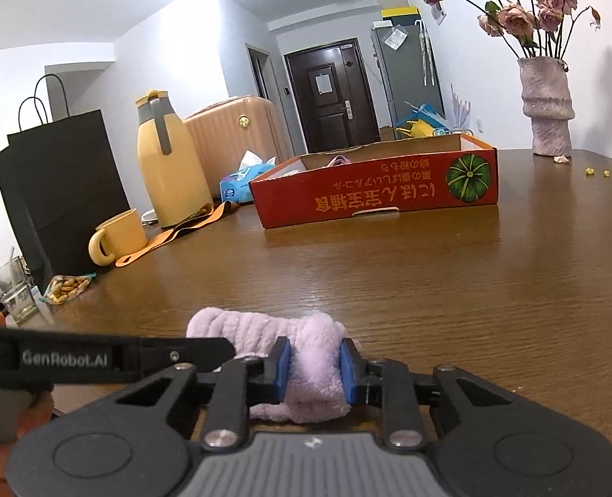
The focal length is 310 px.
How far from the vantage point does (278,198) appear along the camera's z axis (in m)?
0.421

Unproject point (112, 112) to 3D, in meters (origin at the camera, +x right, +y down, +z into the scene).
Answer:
(-2.334, -1.688, 3.007)

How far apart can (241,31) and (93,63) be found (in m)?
1.796

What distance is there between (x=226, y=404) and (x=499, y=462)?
63 millimetres

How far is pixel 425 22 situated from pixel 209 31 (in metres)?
2.087

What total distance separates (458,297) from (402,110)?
10.291 ft

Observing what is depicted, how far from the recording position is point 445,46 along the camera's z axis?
1984 millimetres

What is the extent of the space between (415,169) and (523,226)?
0.142m

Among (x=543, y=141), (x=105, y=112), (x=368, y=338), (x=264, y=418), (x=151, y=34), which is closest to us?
(x=264, y=418)

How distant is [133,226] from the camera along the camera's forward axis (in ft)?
1.777

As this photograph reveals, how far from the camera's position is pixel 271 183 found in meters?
0.413

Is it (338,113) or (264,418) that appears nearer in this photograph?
(264,418)

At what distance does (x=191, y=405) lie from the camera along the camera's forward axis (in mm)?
77

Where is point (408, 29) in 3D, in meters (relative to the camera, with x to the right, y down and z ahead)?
(0.993, -2.215, 2.456)

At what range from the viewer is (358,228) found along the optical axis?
36.4 cm

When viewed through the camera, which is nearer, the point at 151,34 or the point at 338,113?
the point at 151,34

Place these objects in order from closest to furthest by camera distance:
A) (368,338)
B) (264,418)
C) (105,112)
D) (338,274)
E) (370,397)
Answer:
1. (370,397)
2. (264,418)
3. (368,338)
4. (338,274)
5. (105,112)

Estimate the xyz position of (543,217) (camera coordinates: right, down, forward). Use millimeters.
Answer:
(265, -41, 277)

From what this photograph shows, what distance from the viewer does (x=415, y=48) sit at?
2.531 metres

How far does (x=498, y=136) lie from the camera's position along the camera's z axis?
1419 millimetres

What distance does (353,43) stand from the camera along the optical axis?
4.069m

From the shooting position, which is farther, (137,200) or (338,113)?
(338,113)

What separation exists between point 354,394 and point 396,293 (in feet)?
0.477
